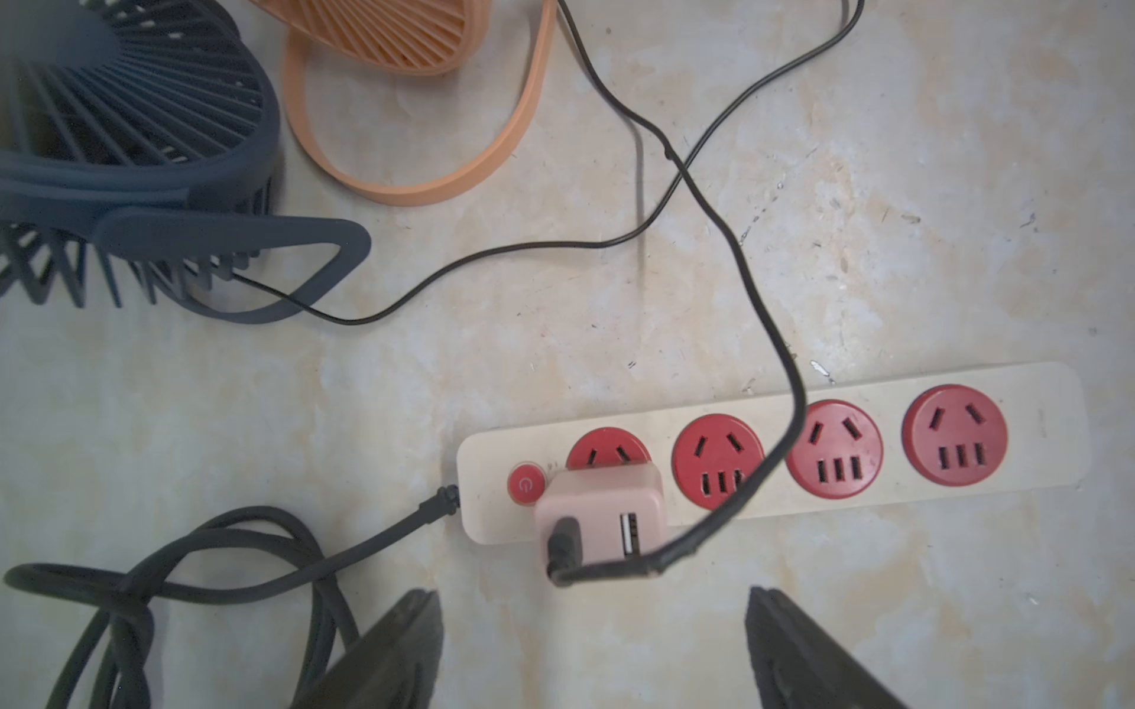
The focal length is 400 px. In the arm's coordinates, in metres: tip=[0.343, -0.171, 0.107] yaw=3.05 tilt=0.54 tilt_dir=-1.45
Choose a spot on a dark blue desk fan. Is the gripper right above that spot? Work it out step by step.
Dark blue desk fan: pixel (139, 111)
Spot straight below the gripper: (589, 559)
Error right in the picture ≈ -0.144 m
Error up in the picture ≈ 0.131 m
Picture right, in the arm's axes = (cos(yaw), sin(yaw)) = (cos(3.05), sin(3.05)) = (-0.996, 0.091)
Picture up, in the arm's axes = (-sin(yaw), cos(yaw)) = (-0.091, -0.996)
Move = error right × picture right + error up × picture up = -0.144 × (-0.996, 0.091) + 0.131 × (-0.091, -0.996) = (0.132, -0.144) m
Goal = tip + move = (0.343, -0.171) + (0.132, -0.144) = (0.475, -0.315) m
Length of the move = √(0.132² + (-0.144)²) = 0.195 m
Lined up (within 0.02 m)? 0.195 ≥ 0.02, so no
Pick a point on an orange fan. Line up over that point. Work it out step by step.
Orange fan: pixel (415, 38)
Spot straight below the gripper: (589, 559)
Error right in the picture ≈ -0.075 m
Error up in the picture ≈ 0.187 m
Picture right, in the arm's axes = (cos(yaw), sin(yaw)) = (cos(3.05), sin(3.05)) = (-0.996, 0.091)
Picture up, in the arm's axes = (-sin(yaw), cos(yaw)) = (-0.091, -0.996)
Move = error right × picture right + error up × picture up = -0.075 × (-0.996, 0.091) + 0.187 × (-0.091, -0.996) = (0.058, -0.193) m
Goal = tip + move = (0.343, -0.171) + (0.058, -0.193) = (0.401, -0.364) m
Length of the move = √(0.058² + (-0.193)²) = 0.202 m
Lined up before the move (within 0.02 m)? 0.202 ≥ 0.02, so no
